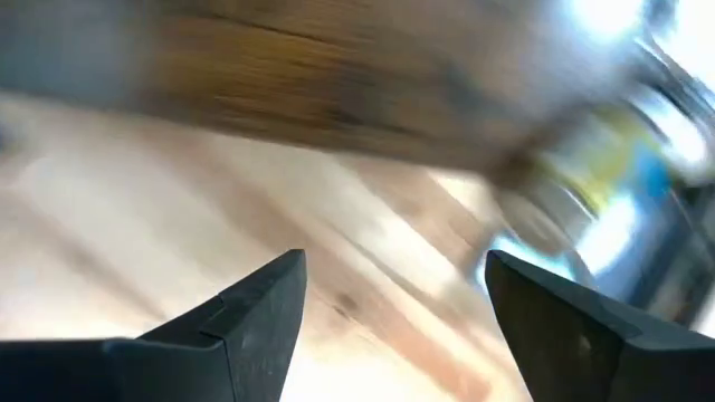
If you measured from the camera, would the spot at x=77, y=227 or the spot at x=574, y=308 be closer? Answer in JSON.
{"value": "spot at x=574, y=308"}
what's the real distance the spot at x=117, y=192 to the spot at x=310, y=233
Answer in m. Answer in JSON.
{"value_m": 0.138}
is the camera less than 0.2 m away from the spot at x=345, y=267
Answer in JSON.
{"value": false}
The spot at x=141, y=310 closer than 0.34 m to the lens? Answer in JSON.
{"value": true}
